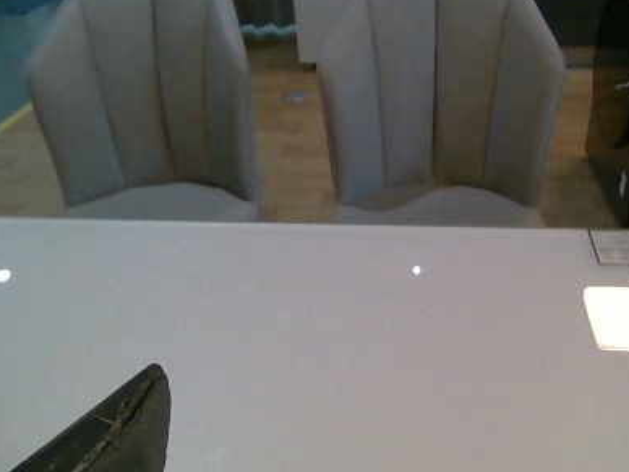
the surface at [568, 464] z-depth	49.4 cm
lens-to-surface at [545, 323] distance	64.2 cm
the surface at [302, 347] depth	64.0 cm
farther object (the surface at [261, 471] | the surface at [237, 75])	the surface at [237, 75]
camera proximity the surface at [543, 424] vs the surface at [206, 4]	the surface at [543, 424]
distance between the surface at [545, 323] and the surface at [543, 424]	13.7 cm
